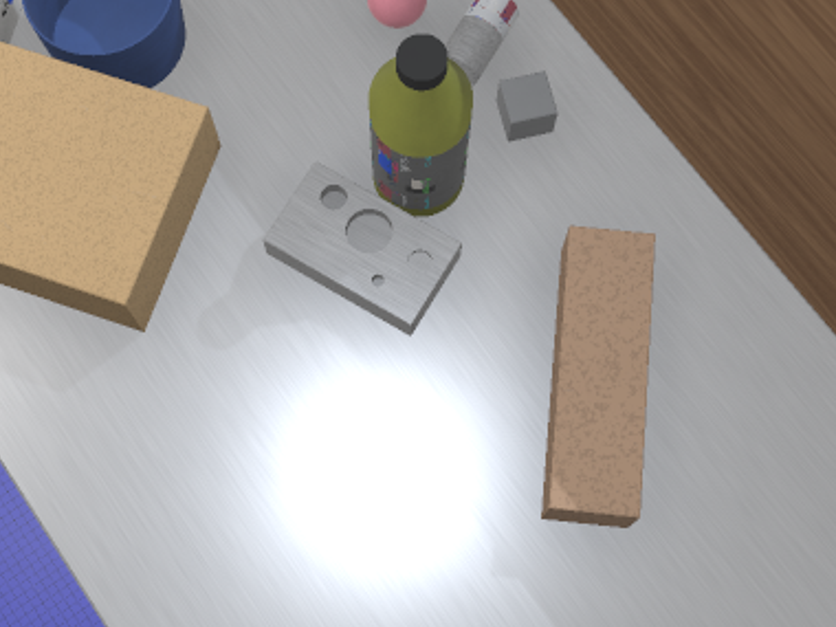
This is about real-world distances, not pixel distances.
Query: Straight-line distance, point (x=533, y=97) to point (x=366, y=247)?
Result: 0.154 metres.
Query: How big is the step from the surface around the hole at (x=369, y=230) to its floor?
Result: 0.010 metres.
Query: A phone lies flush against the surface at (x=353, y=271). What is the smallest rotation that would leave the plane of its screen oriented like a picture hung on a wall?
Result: 90°.
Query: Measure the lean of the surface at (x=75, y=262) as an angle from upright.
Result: 90°.
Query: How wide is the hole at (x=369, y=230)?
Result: 0.032 metres.
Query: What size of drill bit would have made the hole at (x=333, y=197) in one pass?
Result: 0.018 metres.
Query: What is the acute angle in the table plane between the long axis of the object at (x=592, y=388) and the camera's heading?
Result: 4°.
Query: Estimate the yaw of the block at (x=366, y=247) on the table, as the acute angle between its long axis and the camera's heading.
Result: 61°.
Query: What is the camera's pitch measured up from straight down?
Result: 16°.
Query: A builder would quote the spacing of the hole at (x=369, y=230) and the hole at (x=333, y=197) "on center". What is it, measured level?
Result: 0.034 metres.
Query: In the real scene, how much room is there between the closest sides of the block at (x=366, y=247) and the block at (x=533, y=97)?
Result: 0.090 metres.
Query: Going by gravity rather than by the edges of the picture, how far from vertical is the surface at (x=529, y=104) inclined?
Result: 89°.
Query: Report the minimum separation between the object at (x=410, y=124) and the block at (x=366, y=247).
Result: 0.006 metres.
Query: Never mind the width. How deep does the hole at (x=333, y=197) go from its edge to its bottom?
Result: 0.012 metres.
